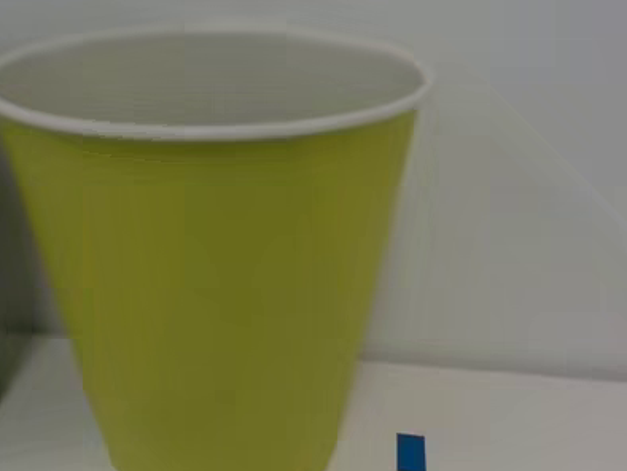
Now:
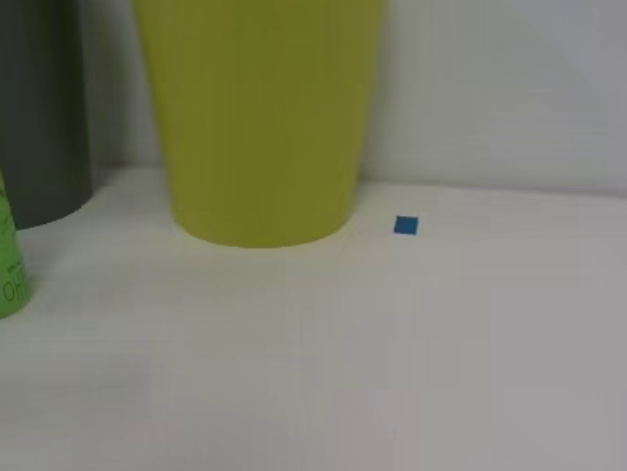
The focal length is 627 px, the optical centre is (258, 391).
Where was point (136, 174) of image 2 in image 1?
[55, 347]
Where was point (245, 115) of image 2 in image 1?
[202, 383]
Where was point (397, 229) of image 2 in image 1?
[399, 466]
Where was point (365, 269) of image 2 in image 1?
out of view
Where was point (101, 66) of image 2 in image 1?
[0, 221]
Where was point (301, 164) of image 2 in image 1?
[280, 426]
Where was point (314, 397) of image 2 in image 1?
out of view
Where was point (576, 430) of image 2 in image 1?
out of view
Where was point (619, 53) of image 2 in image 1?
out of view
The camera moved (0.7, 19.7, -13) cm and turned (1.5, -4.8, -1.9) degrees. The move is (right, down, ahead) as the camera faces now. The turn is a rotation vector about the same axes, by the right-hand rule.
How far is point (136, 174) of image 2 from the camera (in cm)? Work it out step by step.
Match in image 1: (55, 347)
Lens distortion: small
Corrected for the turn = (55, 347) rotated by (-1.5, 4.8, 1.9) degrees = (113, 359)
Parallax in y = 359 - 174 = 185 px
Pixels from centre = 359 - 391 = -32 px
Depth = (focal length * move down - pixels from centre * move ahead) / parallax = (627 * 19.7 - (-32) * (-13)) / 185 = (12351.9 - 416) / 185 = 11935.9 / 185 = 64.5 cm
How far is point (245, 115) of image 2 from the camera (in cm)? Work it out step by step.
Match in image 1: (202, 383)
Lens distortion: small
Corrected for the turn = (202, 383) rotated by (-1.5, 4.8, 1.9) degrees = (255, 398)
Parallax in y = 398 - 115 = 283 px
Pixels from centre = 398 - 391 = 7 px
Depth = (focal length * move down - pixels from centre * move ahead) / parallax = (627 * 19.7 - 7 * (-13)) / 283 = (12351.9 - (-91)) / 283 = 12442.9 / 283 = 44.0 cm
